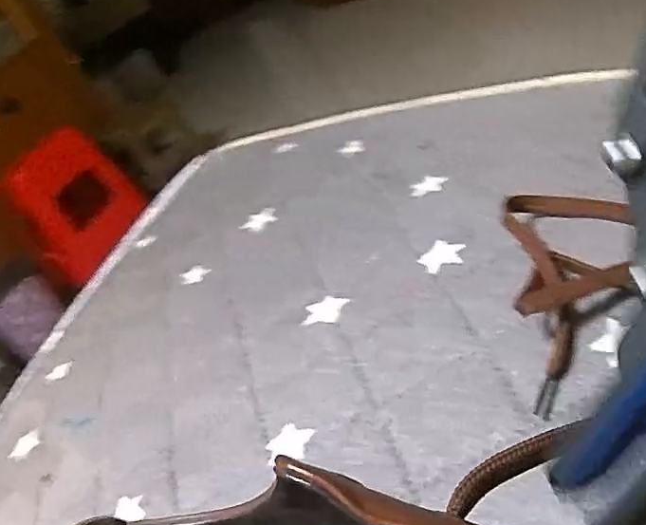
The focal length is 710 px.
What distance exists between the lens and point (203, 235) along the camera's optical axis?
0.52 metres

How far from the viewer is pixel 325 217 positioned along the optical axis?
17.86 inches

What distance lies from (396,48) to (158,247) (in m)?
2.37

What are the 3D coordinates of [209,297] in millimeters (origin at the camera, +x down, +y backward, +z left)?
(21, -449, 73)

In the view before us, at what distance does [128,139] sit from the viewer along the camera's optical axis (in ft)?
7.69

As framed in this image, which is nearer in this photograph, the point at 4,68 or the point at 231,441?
the point at 231,441

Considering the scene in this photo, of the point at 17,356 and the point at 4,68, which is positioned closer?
the point at 17,356

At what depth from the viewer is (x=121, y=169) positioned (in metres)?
2.38

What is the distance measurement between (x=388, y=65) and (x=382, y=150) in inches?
87.71

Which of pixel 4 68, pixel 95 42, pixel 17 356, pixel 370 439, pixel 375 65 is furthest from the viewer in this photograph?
pixel 95 42

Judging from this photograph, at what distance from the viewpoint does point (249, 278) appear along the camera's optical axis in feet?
1.44

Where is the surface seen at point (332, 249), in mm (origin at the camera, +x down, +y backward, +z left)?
(-8, -420, -5)

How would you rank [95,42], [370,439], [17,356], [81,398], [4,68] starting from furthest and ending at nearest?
1. [95,42]
2. [4,68]
3. [17,356]
4. [81,398]
5. [370,439]

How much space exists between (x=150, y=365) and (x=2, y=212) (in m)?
2.07

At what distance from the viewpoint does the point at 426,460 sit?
10.50 inches

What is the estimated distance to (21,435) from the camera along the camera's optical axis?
44.7 centimetres

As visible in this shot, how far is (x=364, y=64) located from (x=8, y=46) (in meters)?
1.38

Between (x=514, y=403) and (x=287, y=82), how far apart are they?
2931 millimetres

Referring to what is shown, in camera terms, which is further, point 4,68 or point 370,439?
point 4,68

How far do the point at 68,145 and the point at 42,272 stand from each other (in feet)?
1.36

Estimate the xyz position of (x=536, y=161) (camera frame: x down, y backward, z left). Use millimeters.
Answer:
(-60, -392, -120)

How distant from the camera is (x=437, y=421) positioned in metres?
0.28

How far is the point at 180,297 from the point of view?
0.47 meters
